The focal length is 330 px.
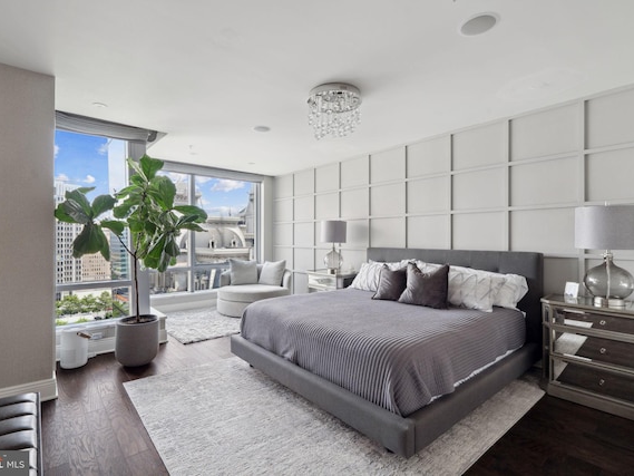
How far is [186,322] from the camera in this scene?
480cm

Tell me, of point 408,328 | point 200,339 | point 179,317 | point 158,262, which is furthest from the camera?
point 179,317

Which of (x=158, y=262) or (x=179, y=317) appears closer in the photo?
(x=158, y=262)

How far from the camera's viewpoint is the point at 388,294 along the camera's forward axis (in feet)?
11.2

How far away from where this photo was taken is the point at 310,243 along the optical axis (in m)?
5.85

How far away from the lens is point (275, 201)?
6.73m

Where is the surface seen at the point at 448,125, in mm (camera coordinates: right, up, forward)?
(1452, 1247, 3717)

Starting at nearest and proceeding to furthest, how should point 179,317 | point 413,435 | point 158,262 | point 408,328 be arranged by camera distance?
point 413,435, point 408,328, point 158,262, point 179,317

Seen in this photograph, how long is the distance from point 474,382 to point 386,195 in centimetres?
284

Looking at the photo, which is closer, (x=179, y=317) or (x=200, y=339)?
(x=200, y=339)

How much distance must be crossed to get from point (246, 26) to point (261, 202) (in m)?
4.80

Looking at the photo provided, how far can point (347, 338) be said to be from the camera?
2272 mm

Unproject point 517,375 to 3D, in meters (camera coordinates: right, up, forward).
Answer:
(1.66, -1.14, 2.81)

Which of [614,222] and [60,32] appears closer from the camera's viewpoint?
[60,32]

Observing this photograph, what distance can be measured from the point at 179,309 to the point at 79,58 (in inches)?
165

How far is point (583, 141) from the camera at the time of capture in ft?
9.80

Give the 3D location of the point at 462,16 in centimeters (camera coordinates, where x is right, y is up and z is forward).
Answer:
(83, 126, 191)

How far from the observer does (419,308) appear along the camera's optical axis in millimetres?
3027

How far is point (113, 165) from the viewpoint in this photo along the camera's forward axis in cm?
410

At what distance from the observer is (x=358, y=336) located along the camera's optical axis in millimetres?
2250

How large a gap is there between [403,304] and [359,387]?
125 centimetres

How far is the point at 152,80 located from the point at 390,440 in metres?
3.07

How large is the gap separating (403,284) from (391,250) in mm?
1039
